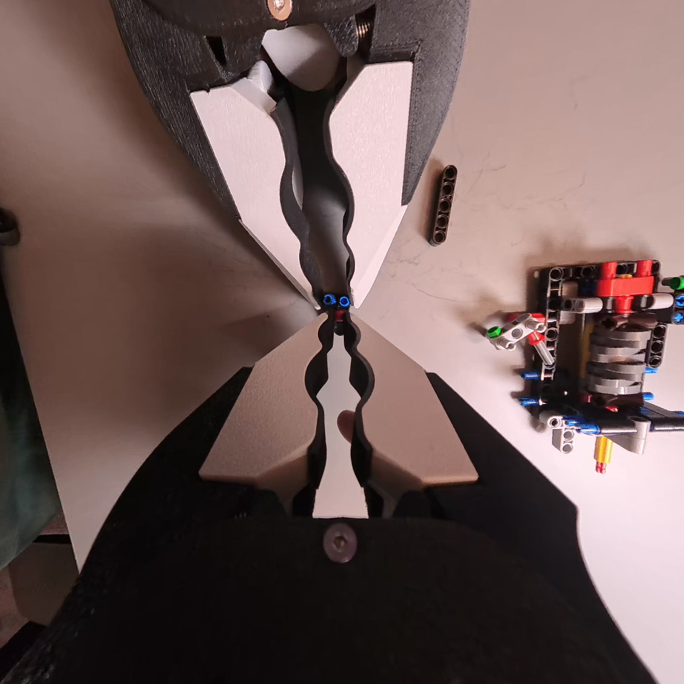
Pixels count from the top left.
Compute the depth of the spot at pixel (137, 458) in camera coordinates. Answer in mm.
191 millimetres
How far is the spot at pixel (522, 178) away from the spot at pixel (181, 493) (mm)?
201 millimetres
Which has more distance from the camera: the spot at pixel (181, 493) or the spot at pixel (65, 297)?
the spot at pixel (65, 297)
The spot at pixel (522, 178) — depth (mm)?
154 millimetres
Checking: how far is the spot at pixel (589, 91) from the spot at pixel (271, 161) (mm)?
170 millimetres
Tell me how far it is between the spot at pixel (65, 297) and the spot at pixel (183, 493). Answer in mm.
186 millimetres
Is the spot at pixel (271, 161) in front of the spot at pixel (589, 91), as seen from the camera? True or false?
true
